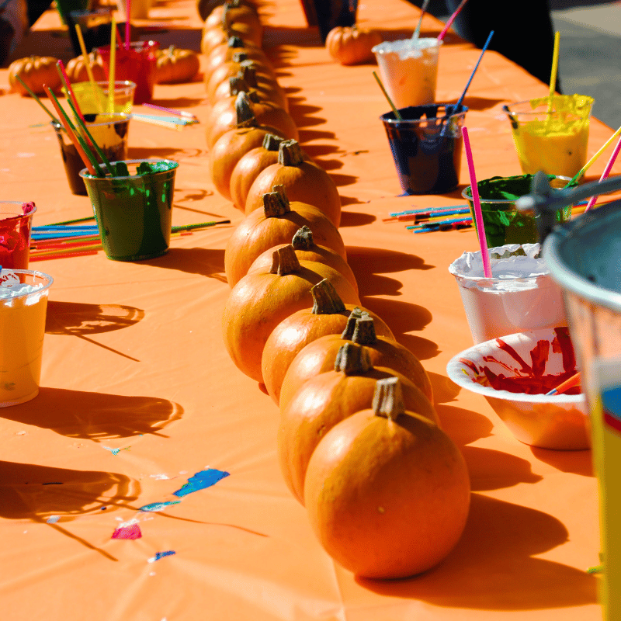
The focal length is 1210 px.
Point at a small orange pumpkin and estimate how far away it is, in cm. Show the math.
Pixel: (386, 490)
Opposite edges: (379, 381), (394, 577)
Size in pixels = sqrt((394 - 379)^2 + (577 - 381)^2) = 197 px
True size ≈ 11.5 cm
Distance from the camera = focal length * true size / size in pixels = 1210 * 11.5 / 197 = 70.6 cm
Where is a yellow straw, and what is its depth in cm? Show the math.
Pixel: (112, 67)
Opposite edges: (110, 113), (113, 17)
Size in pixels = sqrt((113 - 110)^2 + (113 - 17)^2) = 96 px
True size ≈ 12.1 cm
Distance from the camera = focal length * true size / size in pixels = 1210 * 12.1 / 96 = 152.5 cm
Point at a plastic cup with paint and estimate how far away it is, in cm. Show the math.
Pixel: (508, 292)
Opposite edges: (449, 270), (563, 306)
Size in pixels = sqrt((563 - 449)^2 + (306 - 270)^2) = 120 px
True size ≈ 9.0 cm
Distance from the camera = focal length * true size / size in pixels = 1210 * 9.0 / 120 = 90.8 cm
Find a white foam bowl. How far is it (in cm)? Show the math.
Pixel: (525, 407)
Opposite edges: (479, 343), (589, 444)
Size in pixels = sqrt((589 - 479)^2 + (444 - 343)^2) = 149 px
True size ≈ 10.1 cm
Distance from the camera = focal length * true size / size in pixels = 1210 * 10.1 / 149 = 82.0 cm
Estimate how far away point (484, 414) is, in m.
0.88
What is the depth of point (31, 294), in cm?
92.2
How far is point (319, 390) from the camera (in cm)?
76.2
